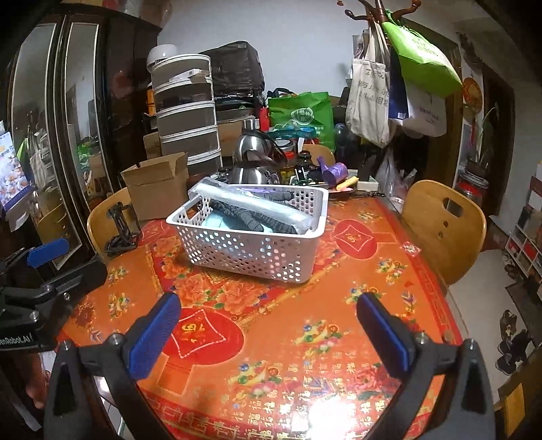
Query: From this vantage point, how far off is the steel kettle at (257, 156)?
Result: approximately 562 mm
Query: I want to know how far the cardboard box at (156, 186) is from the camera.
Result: approximately 596 mm
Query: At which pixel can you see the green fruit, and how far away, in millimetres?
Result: not in the image
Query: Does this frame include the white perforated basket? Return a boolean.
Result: true
